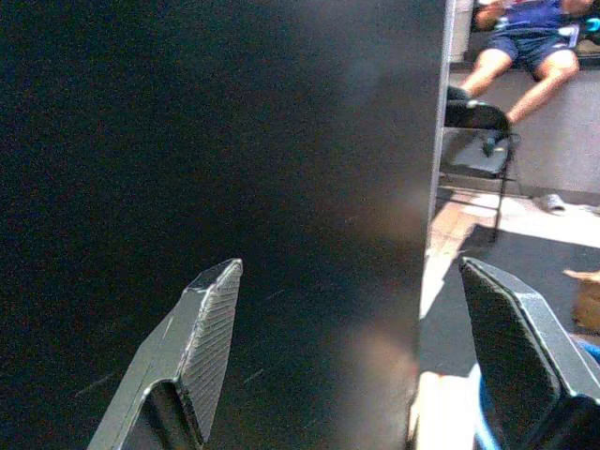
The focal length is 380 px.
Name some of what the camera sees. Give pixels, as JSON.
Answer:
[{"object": "tall black panel", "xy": [234, 142]}]

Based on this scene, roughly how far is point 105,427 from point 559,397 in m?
0.080

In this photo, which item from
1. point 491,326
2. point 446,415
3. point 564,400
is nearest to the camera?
point 564,400

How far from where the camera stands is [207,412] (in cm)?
7.9

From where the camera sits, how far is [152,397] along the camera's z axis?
0.075 m

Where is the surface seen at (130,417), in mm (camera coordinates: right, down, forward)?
(-32, 36, 72)

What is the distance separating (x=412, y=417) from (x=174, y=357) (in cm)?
93.9

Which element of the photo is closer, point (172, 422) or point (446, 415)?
point (172, 422)

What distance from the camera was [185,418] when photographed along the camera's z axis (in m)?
0.072

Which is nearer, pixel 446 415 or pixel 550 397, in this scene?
pixel 550 397

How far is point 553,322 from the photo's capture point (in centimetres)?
7.8

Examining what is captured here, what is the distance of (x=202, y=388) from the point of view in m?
0.075

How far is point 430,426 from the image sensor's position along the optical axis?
33.14 inches

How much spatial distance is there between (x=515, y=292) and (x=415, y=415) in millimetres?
936

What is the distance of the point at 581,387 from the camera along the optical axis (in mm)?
67

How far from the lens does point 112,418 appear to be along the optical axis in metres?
0.069

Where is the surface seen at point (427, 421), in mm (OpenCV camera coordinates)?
(278, 444, 857)
